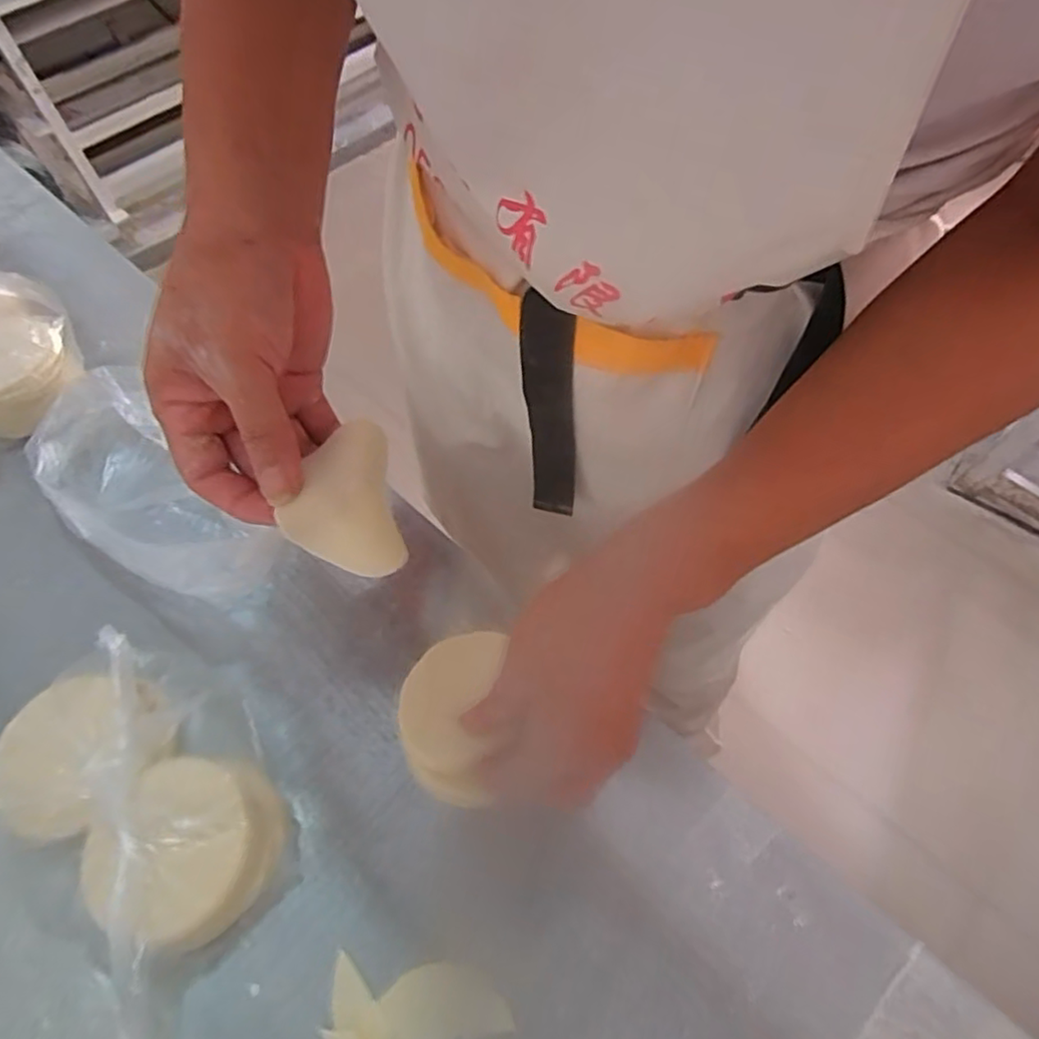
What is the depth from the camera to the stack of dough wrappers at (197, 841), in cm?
35.5
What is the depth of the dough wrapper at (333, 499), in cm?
33.1
